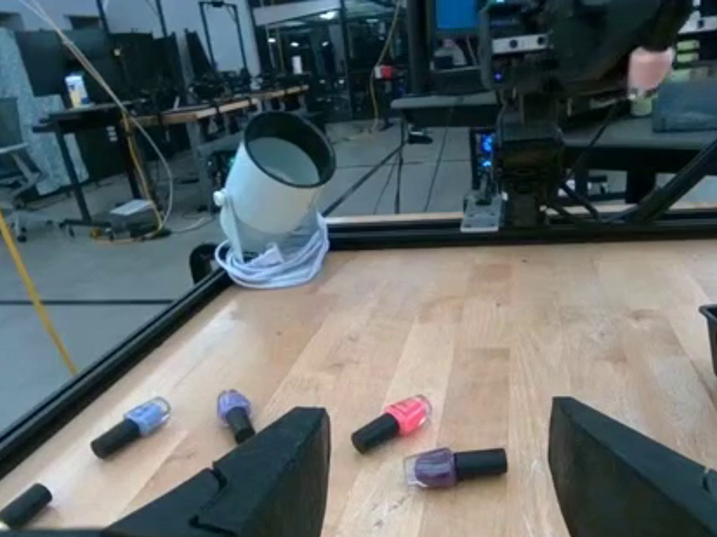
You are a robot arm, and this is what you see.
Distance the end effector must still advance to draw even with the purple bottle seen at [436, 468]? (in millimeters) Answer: 195
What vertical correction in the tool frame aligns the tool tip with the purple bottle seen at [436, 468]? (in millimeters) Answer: 147 down
